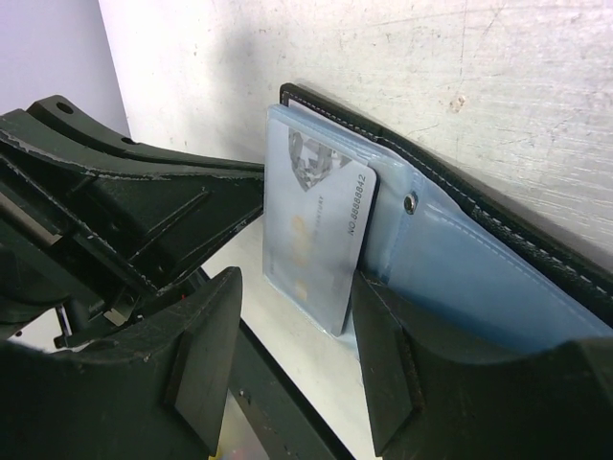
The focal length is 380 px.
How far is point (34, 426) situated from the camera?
39mm

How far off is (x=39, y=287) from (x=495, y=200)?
7.92 inches

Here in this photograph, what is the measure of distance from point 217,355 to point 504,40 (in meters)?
0.107

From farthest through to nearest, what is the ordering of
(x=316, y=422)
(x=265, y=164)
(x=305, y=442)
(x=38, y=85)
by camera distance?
1. (x=38, y=85)
2. (x=305, y=442)
3. (x=316, y=422)
4. (x=265, y=164)

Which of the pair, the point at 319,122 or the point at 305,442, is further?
the point at 305,442

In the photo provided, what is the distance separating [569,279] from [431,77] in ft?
0.202

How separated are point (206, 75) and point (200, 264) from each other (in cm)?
13.6

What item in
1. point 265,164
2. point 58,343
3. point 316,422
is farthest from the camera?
point 58,343

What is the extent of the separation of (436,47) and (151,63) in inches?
13.82

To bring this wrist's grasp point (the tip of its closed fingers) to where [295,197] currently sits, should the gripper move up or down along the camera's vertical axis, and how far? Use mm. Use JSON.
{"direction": "up", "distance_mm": 32}

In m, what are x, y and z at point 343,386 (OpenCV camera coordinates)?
(0.021, 0.083, 0.199)

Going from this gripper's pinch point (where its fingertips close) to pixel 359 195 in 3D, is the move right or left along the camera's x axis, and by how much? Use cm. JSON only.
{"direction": "right", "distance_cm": 2.2}

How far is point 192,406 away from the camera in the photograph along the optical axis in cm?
8.2

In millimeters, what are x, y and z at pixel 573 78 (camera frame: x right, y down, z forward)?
(54, -30, 75)

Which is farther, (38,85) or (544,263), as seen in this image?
(38,85)

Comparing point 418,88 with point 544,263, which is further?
point 418,88

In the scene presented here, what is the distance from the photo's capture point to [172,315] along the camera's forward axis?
0.093 metres

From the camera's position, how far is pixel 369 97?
0.413ft

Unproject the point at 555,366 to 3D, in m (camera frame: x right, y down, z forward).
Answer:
(0.025, 0.014, 0.037)

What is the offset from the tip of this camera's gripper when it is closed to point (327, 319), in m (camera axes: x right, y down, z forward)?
(0.013, 0.023, 0.022)

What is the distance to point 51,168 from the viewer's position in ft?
0.519

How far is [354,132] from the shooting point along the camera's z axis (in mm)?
131

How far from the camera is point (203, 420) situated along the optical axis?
3.59 inches

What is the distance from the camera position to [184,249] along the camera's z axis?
0.187 meters

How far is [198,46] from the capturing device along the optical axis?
248mm

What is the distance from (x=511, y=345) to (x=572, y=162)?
47mm

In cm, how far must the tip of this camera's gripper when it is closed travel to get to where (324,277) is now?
1.7
